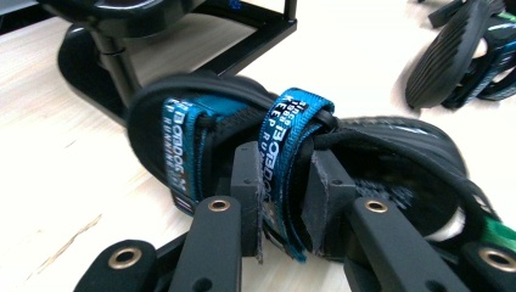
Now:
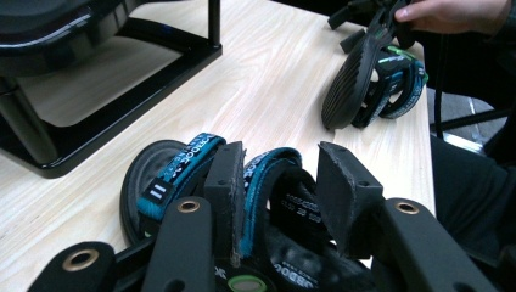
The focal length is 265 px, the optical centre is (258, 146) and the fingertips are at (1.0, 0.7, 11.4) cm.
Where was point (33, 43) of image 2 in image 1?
[139, 6]
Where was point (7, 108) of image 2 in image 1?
[114, 68]
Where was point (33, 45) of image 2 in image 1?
[139, 8]
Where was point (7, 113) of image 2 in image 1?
[114, 73]
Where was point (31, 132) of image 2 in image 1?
[128, 92]
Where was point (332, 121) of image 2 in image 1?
[420, 98]
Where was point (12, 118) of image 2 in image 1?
[117, 78]
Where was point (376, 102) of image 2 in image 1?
[479, 78]
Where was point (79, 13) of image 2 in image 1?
out of view
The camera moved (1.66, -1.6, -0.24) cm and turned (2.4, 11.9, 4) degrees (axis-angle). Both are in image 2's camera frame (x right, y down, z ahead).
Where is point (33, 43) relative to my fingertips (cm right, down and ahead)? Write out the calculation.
Same point in image 1: (139, 6)
Lens distortion: small
Without the rotation = (139, 6) rotated by (-2.4, -11.9, -4) degrees = (58, 14)
Disparity in y = 14 - 43 = -29 px
Pixels from centre = 14 - 146 = -132 px
Depth = (focal length * move down - pixels from centre * move ahead) / disparity = (265 * (-1.6) - (-132) * (-0.24)) / (-29) = (-424 - 31.68) / (-29) = -455.68 / (-29) = 15.7 cm
Right of the camera: about -13.5 cm
Down from the camera: about -6.2 cm
Offset = (right, down, depth) - fingertips = (-13.5, -6.2, 15.7) - (1.0, 0.7, 11.4) = (-14.5, -6.9, 4.3) cm
Is that point where the fingertips would close? no
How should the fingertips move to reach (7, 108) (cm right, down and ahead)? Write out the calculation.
Same point in image 1: (114, 68)
Lens distortion: small
Without the rotation = (114, 68) rotated by (-2.4, -11.9, -4) degrees = (29, 83)
Disparity in y = 83 - 108 = -25 px
Pixels from centre = 83 - 146 = -63 px
Depth = (focal length * move down - pixels from centre * move ahead) / disparity = (265 * (-1.6) - (-63) * (-0.24)) / (-25) = (-424 - 15.12) / (-25) = -439.12 / (-25) = 17.6 cm
Right of the camera = (x - centre x) * depth / focal length = (7 - 258) * 17.6 / 265 = -16.7 cm
Down from the camera = (y - centre y) * depth / focal length = (108 - 146) * 17.6 / 265 = -2.5 cm
Offset = (right, down, depth) - fingertips = (-16.7, -2.5, 17.6) - (1.0, 0.7, 11.4) = (-17.7, -3.2, 6.2) cm
Is that point where the fingertips would close? no
